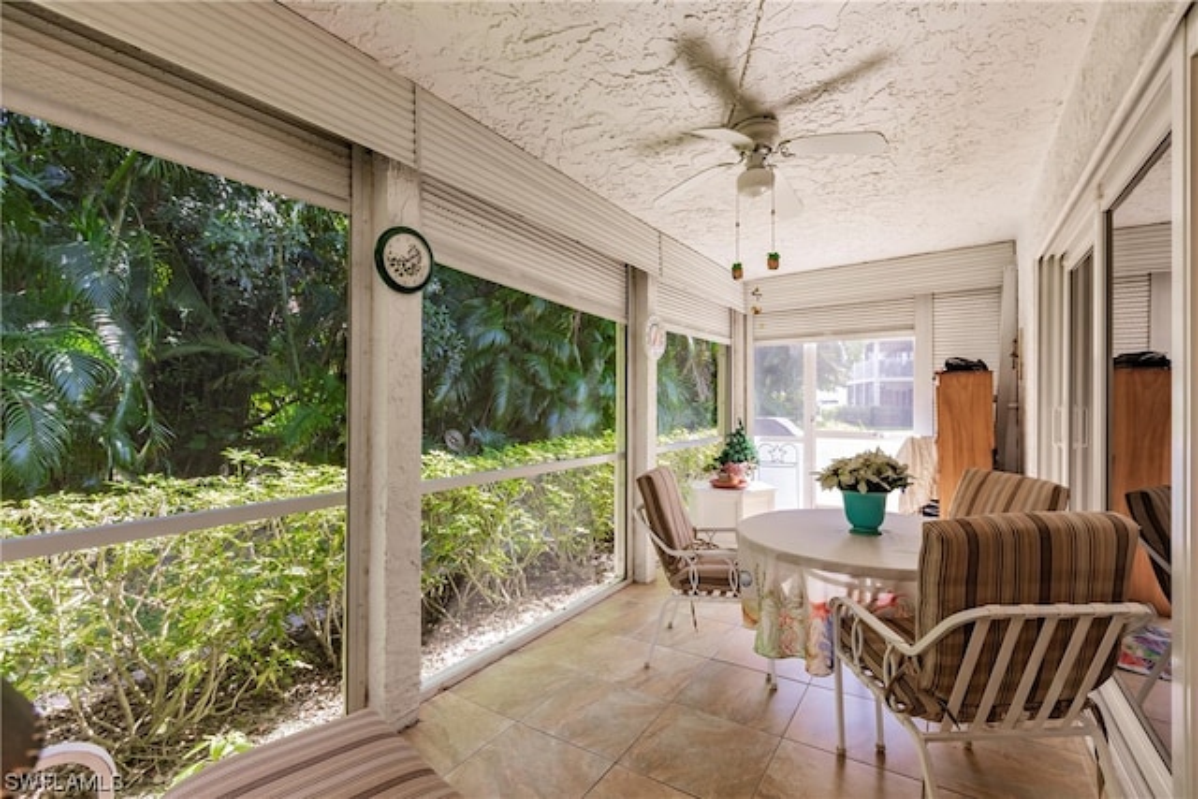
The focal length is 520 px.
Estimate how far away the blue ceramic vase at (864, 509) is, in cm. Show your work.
Edge pixels: (843, 510), (886, 510)
Real size ~ 17.5 cm
Apparent size = 886 - 843 = 43 px
Distance = focal length * real size / apparent size = 520 * 17.5 / 43 = 211.6 cm
